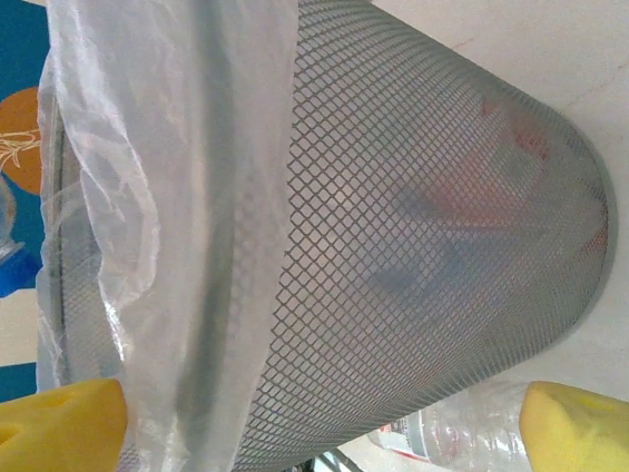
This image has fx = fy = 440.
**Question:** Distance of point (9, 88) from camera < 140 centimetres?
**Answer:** Yes

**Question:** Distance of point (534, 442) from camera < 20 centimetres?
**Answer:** Yes

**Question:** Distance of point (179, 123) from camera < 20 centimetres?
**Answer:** Yes

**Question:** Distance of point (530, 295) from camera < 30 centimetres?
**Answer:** Yes

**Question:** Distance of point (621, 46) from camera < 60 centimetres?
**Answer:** Yes

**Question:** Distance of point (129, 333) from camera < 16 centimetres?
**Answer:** Yes

